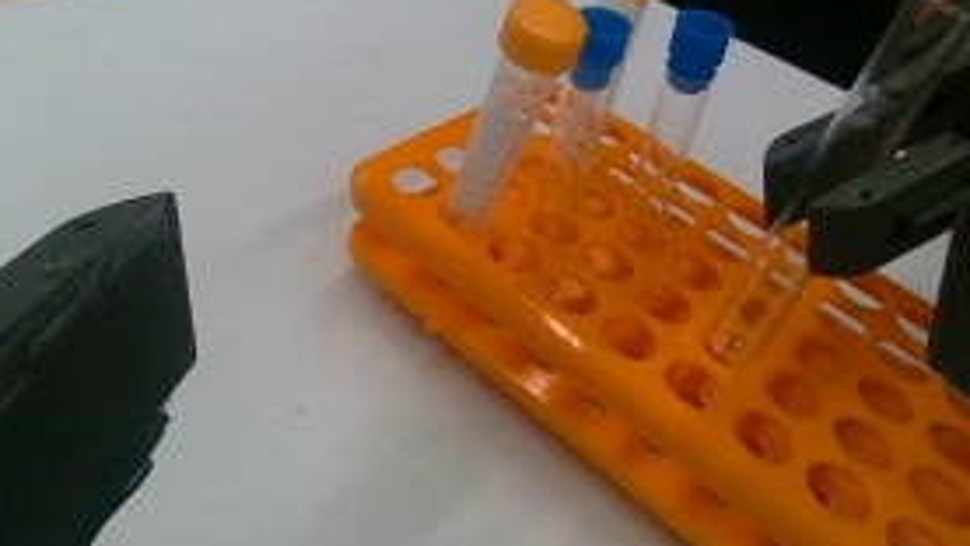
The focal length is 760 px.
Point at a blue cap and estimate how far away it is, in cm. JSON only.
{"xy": [705, 33], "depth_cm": 20.8}
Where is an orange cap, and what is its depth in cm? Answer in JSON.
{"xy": [544, 29], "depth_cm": 18.8}
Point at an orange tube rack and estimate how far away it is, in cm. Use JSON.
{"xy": [817, 463], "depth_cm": 20.3}
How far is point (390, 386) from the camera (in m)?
0.25
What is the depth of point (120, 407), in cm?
7.4
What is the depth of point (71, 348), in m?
0.07
